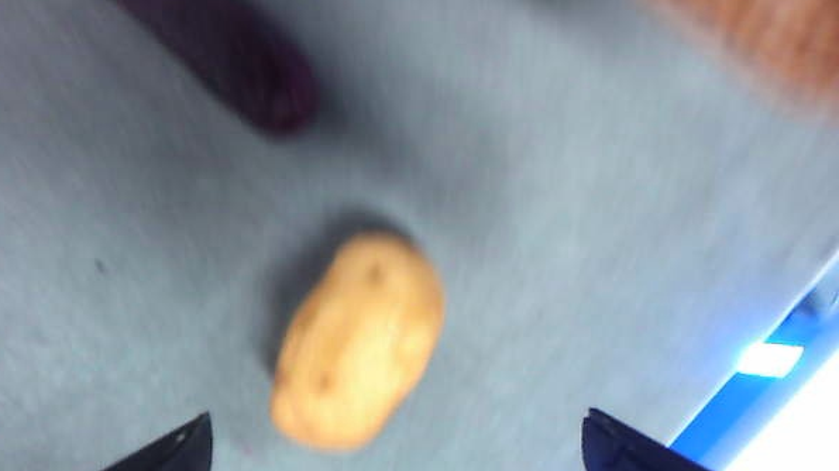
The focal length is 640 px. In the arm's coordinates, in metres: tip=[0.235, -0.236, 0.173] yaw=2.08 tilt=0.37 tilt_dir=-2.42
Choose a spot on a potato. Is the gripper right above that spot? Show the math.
Potato: at (357, 340)
Spot straight below the gripper: (423, 372)
Offset right in the picture ≈ -0.024 m
Offset up in the picture ≈ 0.014 m
Picture right, in the arm's axes = (cos(yaw), sin(yaw)) = (cos(2.08), sin(2.08)) = (-0.487, 0.873)
Picture up, in the arm's axes = (-sin(yaw), cos(yaw)) = (-0.873, -0.487)
Move = offset right × picture right + offset up × picture up = -0.024 × (-0.487, 0.873) + 0.014 × (-0.873, -0.487) = (-0.001, -0.028) m
New position = tip + move = (0.235, -0.236) + (-0.001, -0.028) = (0.234, -0.264) m
Length of the move = √((-0.001)² + (-0.028)²) = 0.028 m
Lined up (within 0.02 m)? 0.028 ≥ 0.02, so no
